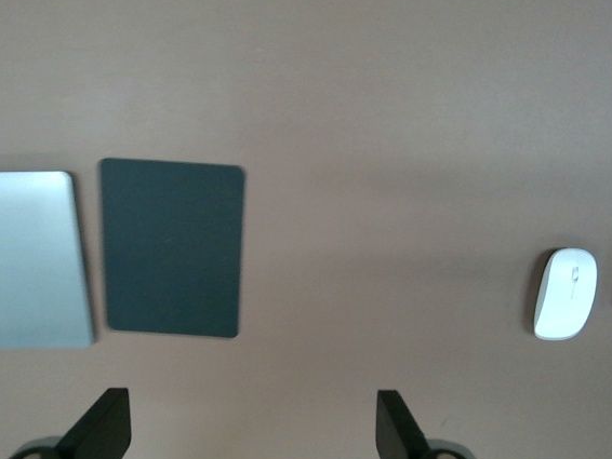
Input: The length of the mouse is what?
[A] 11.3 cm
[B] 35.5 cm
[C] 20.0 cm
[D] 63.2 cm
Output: [A]
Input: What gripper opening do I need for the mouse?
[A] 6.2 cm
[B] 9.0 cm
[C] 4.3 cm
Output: [A]
